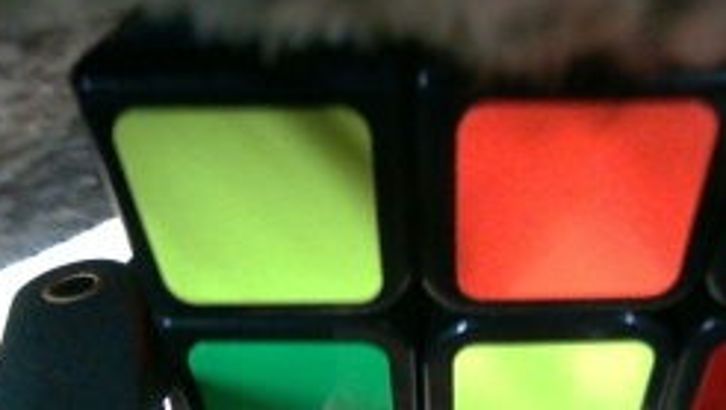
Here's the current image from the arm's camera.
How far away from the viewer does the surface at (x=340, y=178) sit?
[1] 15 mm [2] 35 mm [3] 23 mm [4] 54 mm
[4]
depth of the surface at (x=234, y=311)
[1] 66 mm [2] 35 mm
[1]
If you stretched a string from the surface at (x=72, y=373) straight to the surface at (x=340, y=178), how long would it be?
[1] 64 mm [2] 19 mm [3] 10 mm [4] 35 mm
[4]
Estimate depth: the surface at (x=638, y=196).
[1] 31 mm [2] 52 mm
[2]
